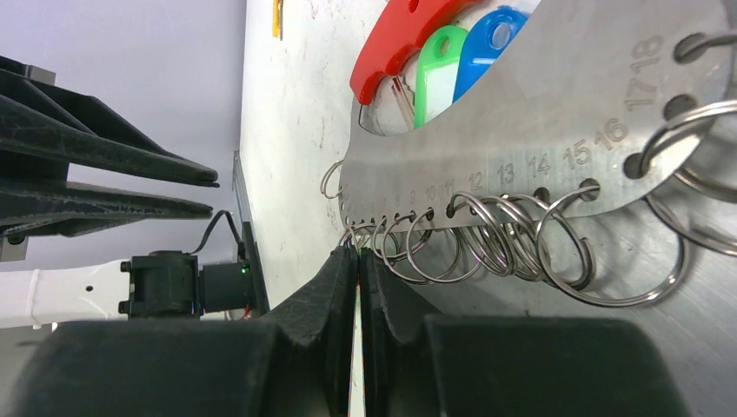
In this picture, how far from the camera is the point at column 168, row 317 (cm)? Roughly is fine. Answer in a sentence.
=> Relative to the camera, the point at column 168, row 317 sits at a depth of 44 cm.
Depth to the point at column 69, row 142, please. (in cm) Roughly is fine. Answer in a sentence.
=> The camera depth at the point at column 69, row 142 is 11 cm.
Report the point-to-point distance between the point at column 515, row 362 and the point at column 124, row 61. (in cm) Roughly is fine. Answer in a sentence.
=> The 3D distance between the point at column 515, row 362 and the point at column 124, row 61 comes to 68 cm.
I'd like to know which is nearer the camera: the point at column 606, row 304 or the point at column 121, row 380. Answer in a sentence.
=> Between the point at column 606, row 304 and the point at column 121, row 380, the one closer to the camera is the point at column 121, row 380.
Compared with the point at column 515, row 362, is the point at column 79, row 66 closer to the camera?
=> no
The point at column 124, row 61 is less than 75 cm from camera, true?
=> yes
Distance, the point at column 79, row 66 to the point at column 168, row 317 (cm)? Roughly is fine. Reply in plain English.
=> Straight-line distance, the point at column 79, row 66 to the point at column 168, row 317: 39 cm.
